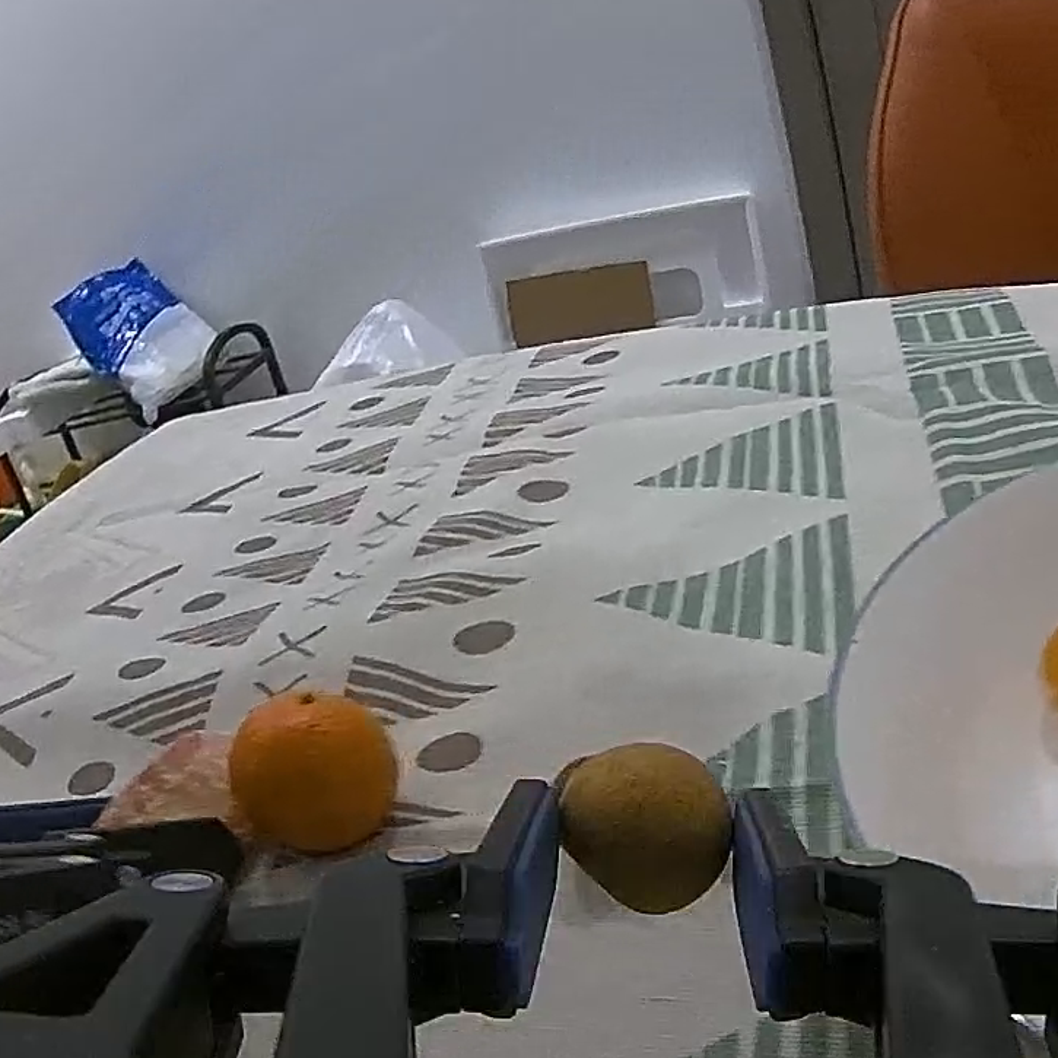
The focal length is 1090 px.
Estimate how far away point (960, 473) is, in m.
0.337
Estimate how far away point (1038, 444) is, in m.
0.338
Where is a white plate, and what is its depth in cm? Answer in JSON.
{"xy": [958, 707], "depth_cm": 21.6}
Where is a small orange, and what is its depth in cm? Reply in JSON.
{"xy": [310, 759], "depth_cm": 24.0}
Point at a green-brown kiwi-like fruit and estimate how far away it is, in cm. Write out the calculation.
Position in the image: (641, 812)
Opposite edges: (645, 743), (645, 912)
Size in pixels = 912 - 743 = 169 px
Physical size ≈ 2.2 cm
Distance = focal length × physical size / size in pixels = 1090 × 2.2 / 169 = 14.2 cm
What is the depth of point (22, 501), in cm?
202.9
